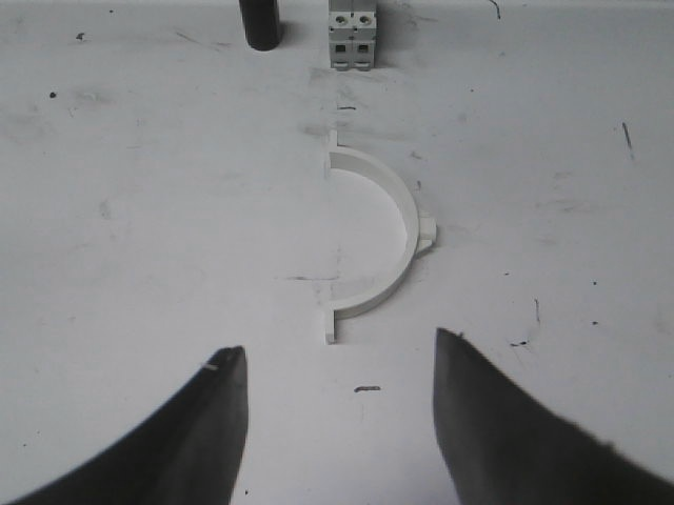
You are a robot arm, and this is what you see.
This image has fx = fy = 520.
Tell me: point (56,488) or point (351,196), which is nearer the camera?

Point (56,488) is in front.

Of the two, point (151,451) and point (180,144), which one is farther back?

I'd go with point (180,144).

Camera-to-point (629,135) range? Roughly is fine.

It's roughly 397 millimetres from the lens.

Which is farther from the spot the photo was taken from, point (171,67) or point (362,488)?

Point (171,67) is farther.

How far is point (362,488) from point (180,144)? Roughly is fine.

Around 272 millimetres.

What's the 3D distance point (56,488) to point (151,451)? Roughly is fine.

~12 millimetres

